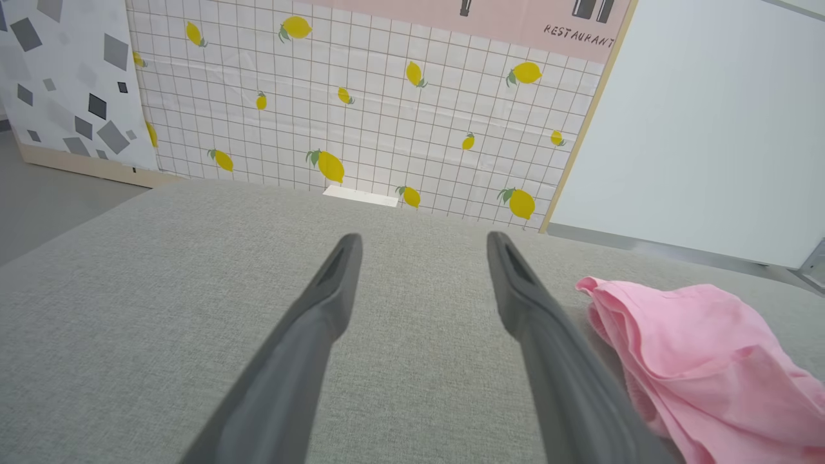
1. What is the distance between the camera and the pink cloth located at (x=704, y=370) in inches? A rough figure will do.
8 inches.
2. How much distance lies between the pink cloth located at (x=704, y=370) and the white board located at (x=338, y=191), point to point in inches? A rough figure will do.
35 inches.
